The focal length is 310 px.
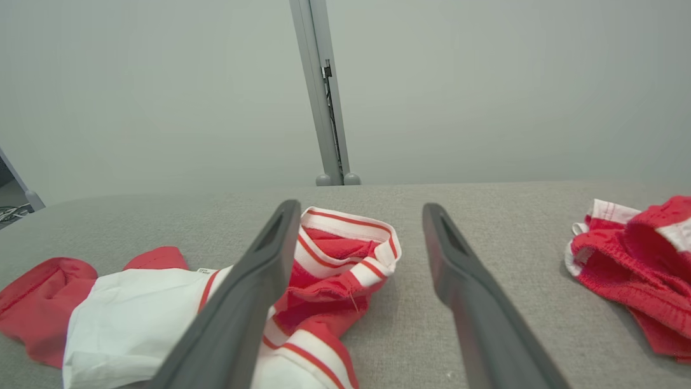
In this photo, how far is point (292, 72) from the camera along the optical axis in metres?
0.64

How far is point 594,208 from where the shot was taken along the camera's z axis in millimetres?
263

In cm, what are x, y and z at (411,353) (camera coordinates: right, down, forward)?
(4.5, 10.9, 20.7)

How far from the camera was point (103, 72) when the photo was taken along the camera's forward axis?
723 millimetres

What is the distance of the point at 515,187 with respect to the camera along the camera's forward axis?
0.38 m

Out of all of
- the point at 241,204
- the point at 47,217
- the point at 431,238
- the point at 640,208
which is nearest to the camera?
the point at 431,238

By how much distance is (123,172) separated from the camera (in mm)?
873

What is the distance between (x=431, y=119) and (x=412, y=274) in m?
0.45

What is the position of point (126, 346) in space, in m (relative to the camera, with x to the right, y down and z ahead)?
(-0.129, 0.089, 0.184)

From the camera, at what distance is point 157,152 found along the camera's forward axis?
31.99 inches

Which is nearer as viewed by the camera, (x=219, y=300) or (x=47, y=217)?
(x=219, y=300)

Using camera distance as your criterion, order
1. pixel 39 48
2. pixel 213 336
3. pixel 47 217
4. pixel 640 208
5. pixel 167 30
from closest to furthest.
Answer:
pixel 213 336 → pixel 640 208 → pixel 47 217 → pixel 167 30 → pixel 39 48

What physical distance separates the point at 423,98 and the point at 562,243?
41.5 cm

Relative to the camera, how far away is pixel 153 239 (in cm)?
37.8

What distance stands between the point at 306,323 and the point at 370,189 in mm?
258

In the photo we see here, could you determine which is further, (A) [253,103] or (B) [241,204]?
(A) [253,103]

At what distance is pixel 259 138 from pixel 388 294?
57.9 cm

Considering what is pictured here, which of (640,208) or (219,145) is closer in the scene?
(640,208)

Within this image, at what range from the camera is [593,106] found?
0.55m

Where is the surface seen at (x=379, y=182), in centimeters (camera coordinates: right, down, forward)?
(8.1, -2.9, 73.3)

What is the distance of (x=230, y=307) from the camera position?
0.224ft

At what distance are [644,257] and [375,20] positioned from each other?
53.1 cm

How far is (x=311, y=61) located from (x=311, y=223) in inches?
18.23
